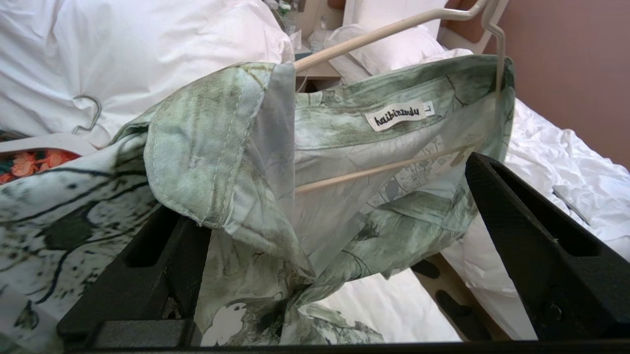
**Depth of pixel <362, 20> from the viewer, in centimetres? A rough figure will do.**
Maybe 173 centimetres.

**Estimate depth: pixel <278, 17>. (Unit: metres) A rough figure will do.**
Around 1.63 metres.

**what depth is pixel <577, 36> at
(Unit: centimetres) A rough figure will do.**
Looks like 172 centimetres.

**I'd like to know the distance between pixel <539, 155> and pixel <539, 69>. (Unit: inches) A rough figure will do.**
Somewhere around 44 inches.

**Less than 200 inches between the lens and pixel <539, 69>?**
Yes.

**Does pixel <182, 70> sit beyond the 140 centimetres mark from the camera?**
No.

